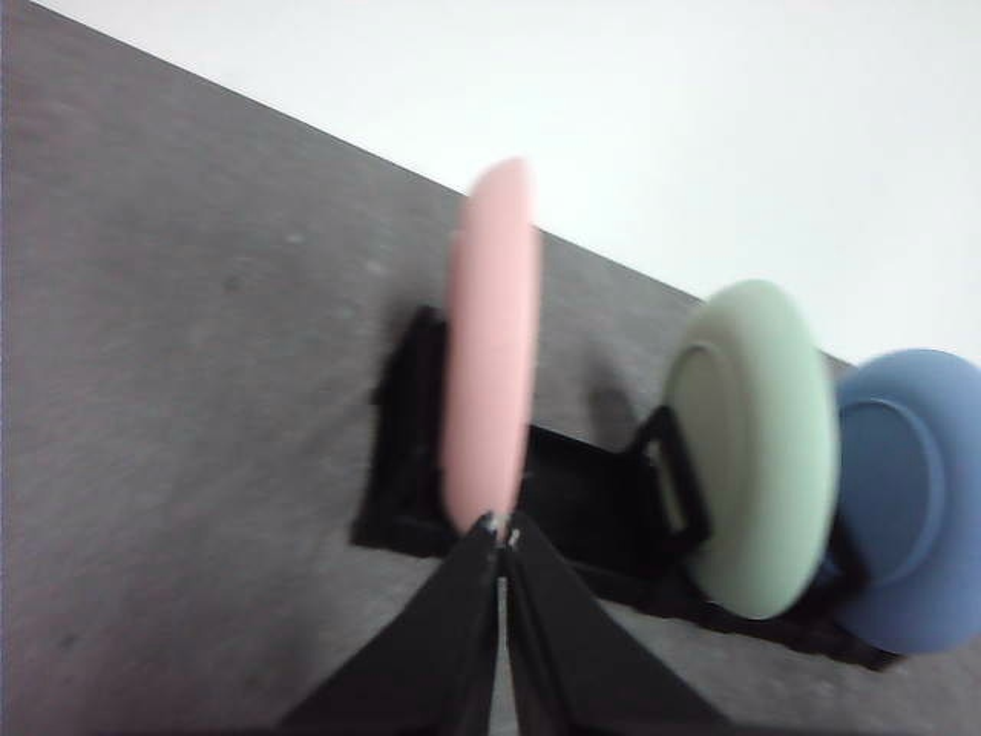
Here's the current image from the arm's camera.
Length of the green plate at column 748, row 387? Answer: 17.9 centimetres
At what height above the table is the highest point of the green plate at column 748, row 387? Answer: 19.2 centimetres
